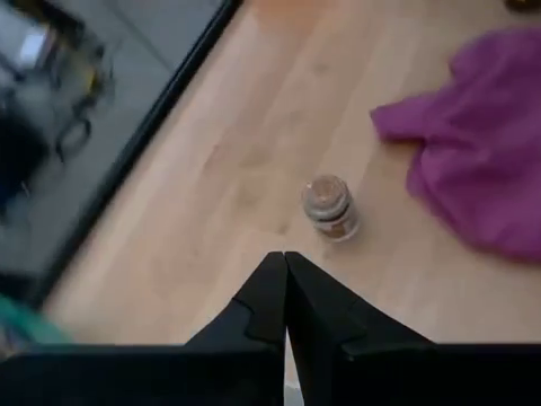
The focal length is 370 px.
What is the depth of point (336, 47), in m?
0.445
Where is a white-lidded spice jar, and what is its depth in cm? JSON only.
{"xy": [329, 209], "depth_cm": 28.8}
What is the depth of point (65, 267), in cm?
45.4
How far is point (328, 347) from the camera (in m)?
0.061
